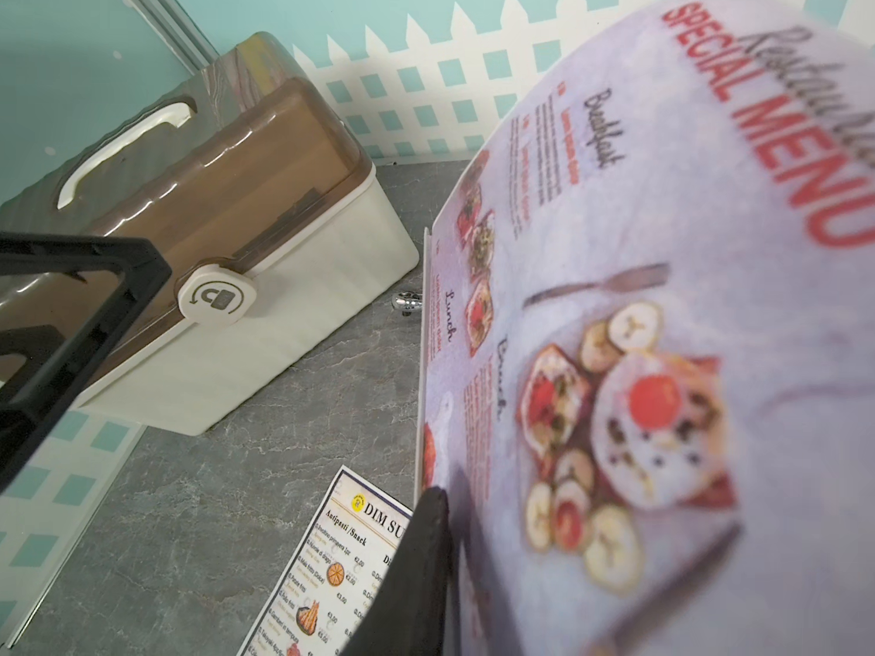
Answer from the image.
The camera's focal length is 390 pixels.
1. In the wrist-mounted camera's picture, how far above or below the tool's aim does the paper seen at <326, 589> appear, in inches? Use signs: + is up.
-9.8
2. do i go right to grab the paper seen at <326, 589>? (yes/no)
No
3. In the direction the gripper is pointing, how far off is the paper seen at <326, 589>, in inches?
4.7
